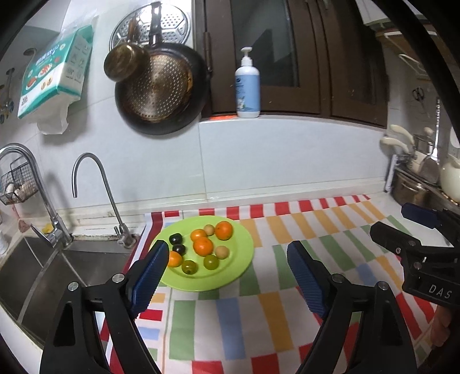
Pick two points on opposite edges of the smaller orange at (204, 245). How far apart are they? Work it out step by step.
Real span: about 3.8 cm
Endpoints: (194, 250), (212, 242)
Span in pixels = sqrt((212 - 194)^2 + (250 - 242)^2) = 20 px
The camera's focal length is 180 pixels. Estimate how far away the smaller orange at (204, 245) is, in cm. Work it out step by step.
Depth = focal length * real span / span in pixels = 180 * 3.8 / 20 = 34.2 cm
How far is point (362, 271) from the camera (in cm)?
25.5
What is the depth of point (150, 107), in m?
0.315
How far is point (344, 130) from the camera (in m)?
0.419
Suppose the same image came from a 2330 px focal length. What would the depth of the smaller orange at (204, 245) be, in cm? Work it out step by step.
Depth = focal length * real span / span in pixels = 2330 * 3.8 / 20 = 442.7 cm
